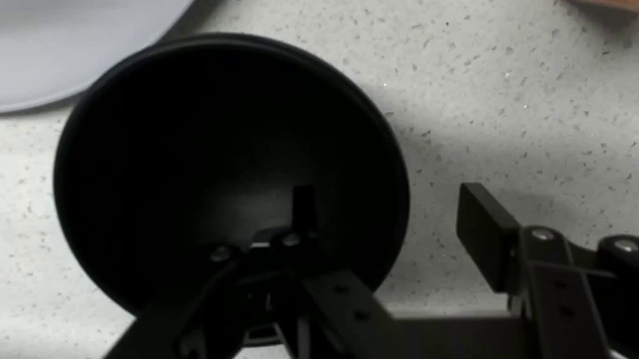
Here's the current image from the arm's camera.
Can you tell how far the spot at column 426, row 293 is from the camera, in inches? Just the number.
10.0
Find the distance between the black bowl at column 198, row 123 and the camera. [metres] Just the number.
0.179
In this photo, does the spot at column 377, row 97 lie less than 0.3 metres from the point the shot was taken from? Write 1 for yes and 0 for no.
1
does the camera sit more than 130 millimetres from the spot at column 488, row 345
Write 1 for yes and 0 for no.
0
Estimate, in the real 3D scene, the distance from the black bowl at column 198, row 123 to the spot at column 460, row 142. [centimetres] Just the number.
11.9
